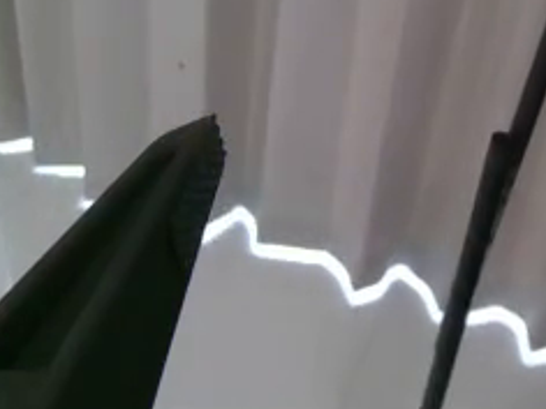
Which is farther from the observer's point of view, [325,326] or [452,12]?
[325,326]

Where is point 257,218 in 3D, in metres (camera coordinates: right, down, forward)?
(-0.020, 0.027, 1.487)

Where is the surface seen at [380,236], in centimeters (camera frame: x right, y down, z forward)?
(20.1, 6.1, 137.6)

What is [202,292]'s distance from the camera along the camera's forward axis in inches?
56.47

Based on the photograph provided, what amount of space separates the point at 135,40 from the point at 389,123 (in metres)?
0.456

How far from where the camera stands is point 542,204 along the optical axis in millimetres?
1239

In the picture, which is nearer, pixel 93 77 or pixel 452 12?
pixel 452 12

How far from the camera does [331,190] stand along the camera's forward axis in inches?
53.85

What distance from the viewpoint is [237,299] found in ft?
4.661

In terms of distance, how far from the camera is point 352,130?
4.147ft

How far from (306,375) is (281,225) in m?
0.296

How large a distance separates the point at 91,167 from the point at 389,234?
586 millimetres

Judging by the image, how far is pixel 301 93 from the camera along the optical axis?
4.188 feet

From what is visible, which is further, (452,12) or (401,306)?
(401,306)

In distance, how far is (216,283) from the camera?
4.740 ft

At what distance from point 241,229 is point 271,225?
7.9 cm

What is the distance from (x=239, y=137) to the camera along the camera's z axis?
1382 mm

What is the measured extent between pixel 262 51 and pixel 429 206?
39.9 centimetres

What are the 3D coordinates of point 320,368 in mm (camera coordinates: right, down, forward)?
(88, 284, 1323)

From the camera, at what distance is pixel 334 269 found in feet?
4.831

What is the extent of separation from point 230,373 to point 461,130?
1.835ft
